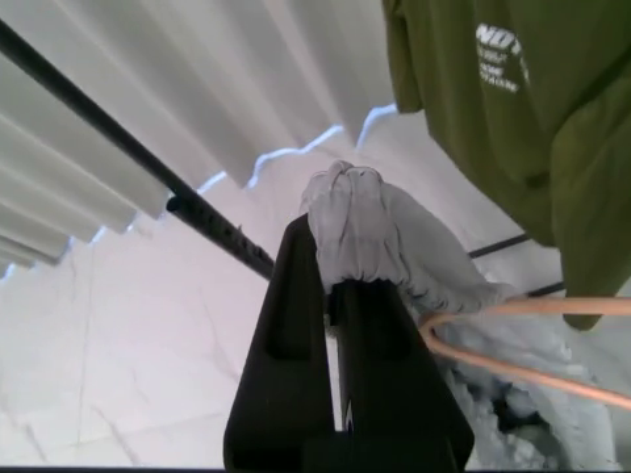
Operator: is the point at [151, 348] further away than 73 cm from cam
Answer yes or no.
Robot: Yes
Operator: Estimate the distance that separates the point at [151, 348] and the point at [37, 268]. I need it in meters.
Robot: 0.816
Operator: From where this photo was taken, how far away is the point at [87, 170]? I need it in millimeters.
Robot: 1334
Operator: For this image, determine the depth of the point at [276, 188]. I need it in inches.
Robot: 59.4
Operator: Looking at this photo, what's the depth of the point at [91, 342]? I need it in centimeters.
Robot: 151.3
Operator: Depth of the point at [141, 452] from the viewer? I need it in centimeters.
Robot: 125.6
